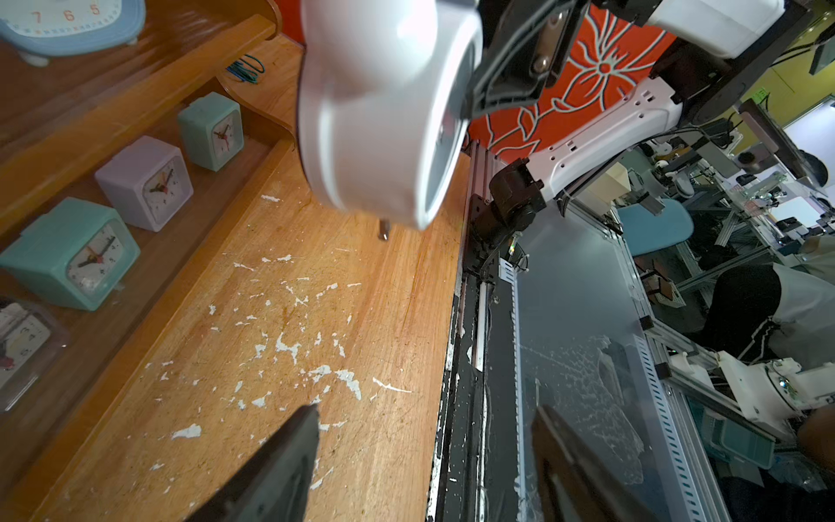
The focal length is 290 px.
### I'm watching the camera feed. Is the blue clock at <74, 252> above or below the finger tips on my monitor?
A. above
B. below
A.

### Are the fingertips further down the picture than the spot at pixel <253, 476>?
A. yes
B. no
B.

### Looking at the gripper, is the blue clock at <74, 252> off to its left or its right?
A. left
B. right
A.

